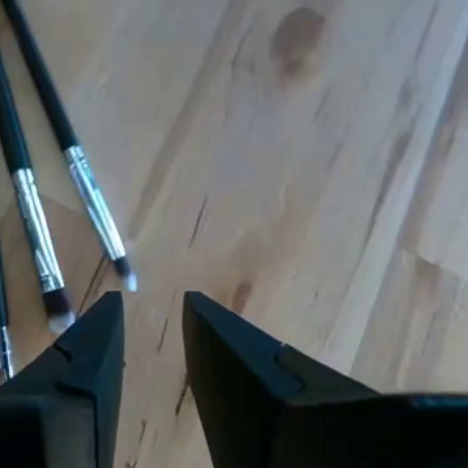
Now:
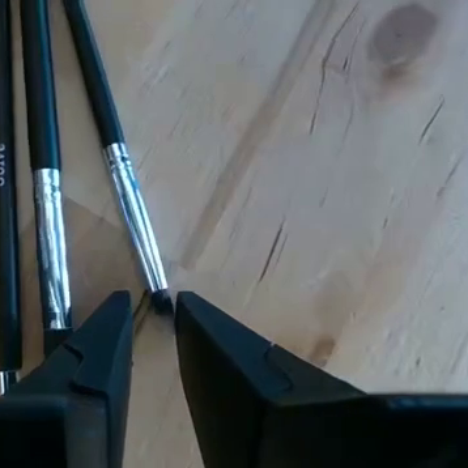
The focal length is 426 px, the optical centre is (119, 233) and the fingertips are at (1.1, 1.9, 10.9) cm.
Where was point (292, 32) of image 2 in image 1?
[206, 41]
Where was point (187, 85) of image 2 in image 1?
[123, 93]
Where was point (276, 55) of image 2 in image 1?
[194, 61]
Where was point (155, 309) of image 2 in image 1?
[115, 270]
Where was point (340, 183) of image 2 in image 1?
[251, 160]
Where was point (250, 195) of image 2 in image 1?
[178, 177]
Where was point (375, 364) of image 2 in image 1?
[283, 299]
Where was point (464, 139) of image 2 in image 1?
[349, 115]
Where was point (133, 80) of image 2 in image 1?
[79, 91]
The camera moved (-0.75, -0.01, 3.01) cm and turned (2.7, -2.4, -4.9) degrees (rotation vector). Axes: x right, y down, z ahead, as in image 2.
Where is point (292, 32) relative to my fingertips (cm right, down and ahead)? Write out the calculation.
In image 1: (206, 41)
Lens distortion: small
Without the rotation = (206, 41) rotated by (-2.7, 2.4, 4.9) degrees = (238, 72)
Disparity in x = 238 − 292 = -54 px
Pixels from centre = 238 − 119 = 119 px
Depth = (focal length × move right − pixels from centre × move ahead) ÷ disparity = (426 × (-0.75) − 119 × 3.01) ÷ (-54) = (-319.5 − 358.19) ÷ (-54) = -677.69 ÷ (-54) = 12.5 cm
Right of the camera = (x − centre x) × depth ÷ focal length = (292 − 119) × 12.5 ÷ 426 = 5.1 cm
Down from the camera = (y − centre y) × depth ÷ focal length = (32 − 233) × 12.5 ÷ 426 = -5.9 cm
From the fingertips = (right, down, depth) − fingertips = (5.1, -5.9, 12.5) − (1.1, 1.9, 10.9) = (4.0, -7.8, 1.6) cm
Between the fingers? no
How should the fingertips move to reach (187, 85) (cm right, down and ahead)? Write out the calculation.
In image 1: (123, 93)
Lens distortion: small
Without the rotation = (123, 93) rotated by (-2.7, 2.4, 4.9) degrees = (152, 116)
Disparity in x = 152 − 187 = -35 px
Pixels from centre = 152 − 119 = 33 px
Depth = (focal length × move right − pixels from centre × move ahead) ÷ disparity = (426 × (-0.75) − 33 × 3.01) ÷ (-35) = (-319.5 − 99.33) ÷ (-35) = -418.83 ÷ (-35) = 12.0 cm
Right of the camera = (x − centre x) × depth ÷ focal length = (187 − 119) × 12.0 ÷ 426 = 1.9 cm
Down from the camera = (y − centre y) × depth ÷ focal length = (85 − 233) × 12.0 ÷ 426 = -4.2 cm
From the fingertips = (right, down, depth) − fingertips = (1.9, -4.2, 12.0) − (1.1, 1.9, 10.9) = (0.8, -6.1, 1.1) cm
Between the fingers? no
